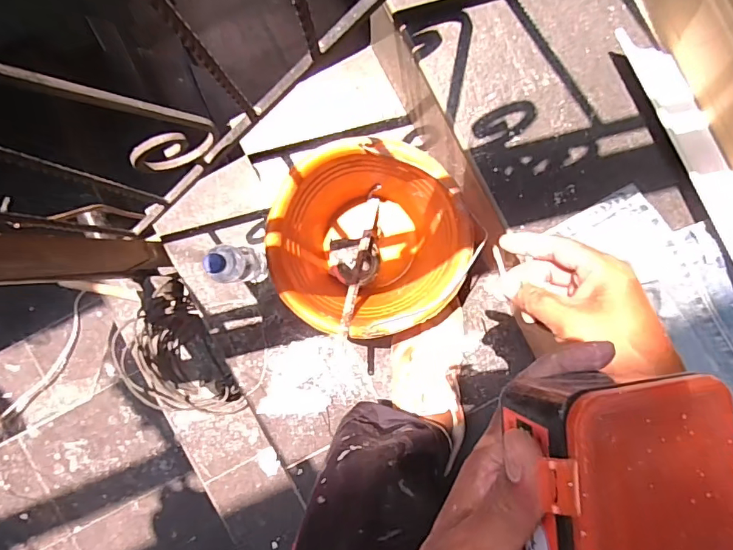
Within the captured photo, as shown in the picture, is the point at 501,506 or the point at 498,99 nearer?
the point at 501,506

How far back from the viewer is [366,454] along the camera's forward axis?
0.47m

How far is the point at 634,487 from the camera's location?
17.8 cm

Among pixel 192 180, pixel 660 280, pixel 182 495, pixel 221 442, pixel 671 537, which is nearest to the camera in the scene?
pixel 671 537

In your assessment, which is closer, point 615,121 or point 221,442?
point 615,121

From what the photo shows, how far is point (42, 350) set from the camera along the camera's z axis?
1.64m

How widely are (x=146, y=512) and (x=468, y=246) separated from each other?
4.426 feet

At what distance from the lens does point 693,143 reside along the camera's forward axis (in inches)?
20.81

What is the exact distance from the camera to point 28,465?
4.765 ft

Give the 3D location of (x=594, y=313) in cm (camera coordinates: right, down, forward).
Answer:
(15.7, 2.6, 32.2)

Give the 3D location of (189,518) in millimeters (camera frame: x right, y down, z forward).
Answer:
(-523, 720, 1431)

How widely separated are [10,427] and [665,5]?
2088 mm

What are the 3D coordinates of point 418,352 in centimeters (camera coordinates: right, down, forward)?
(7.8, 11.3, 69.8)

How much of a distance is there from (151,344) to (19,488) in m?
0.75

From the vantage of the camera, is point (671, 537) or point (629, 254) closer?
point (671, 537)

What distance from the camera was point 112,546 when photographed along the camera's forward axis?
4.684 feet

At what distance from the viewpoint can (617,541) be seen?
0.576 feet

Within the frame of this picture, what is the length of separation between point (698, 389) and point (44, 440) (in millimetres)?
1722

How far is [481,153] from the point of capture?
55.7 cm

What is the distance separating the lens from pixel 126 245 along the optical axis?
877mm

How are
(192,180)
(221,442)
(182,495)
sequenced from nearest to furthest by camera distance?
(192,180) < (221,442) < (182,495)

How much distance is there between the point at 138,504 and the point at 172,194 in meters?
1.07

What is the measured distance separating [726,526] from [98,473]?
162.9 cm
